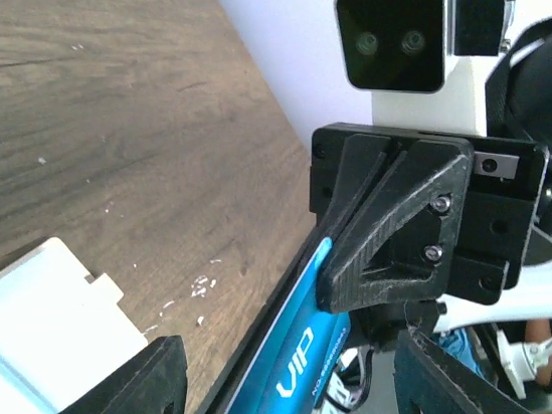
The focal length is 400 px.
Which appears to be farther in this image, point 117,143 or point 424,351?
point 117,143

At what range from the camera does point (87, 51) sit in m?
0.371

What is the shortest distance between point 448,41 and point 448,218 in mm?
65

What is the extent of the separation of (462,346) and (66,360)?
29.58 inches

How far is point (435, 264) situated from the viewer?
0.512 ft

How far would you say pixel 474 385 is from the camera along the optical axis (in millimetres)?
64

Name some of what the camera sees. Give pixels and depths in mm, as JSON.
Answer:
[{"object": "blue card", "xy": [287, 373], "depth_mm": 108}]

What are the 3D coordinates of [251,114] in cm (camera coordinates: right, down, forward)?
(-3.5, -13.5, 57.8)

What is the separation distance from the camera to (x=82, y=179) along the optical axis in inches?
12.41

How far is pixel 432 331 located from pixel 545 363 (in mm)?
1082

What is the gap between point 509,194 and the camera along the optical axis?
15.7 centimetres

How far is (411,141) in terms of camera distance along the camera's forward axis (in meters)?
0.158

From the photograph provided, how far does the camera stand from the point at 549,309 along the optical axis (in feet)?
1.261

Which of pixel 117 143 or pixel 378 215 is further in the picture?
pixel 117 143

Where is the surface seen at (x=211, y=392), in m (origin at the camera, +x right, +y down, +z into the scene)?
(-0.055, 0.158, 0.332)

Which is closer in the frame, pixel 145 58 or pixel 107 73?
pixel 107 73

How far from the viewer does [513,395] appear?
1198mm

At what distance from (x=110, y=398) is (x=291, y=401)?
0.060 metres
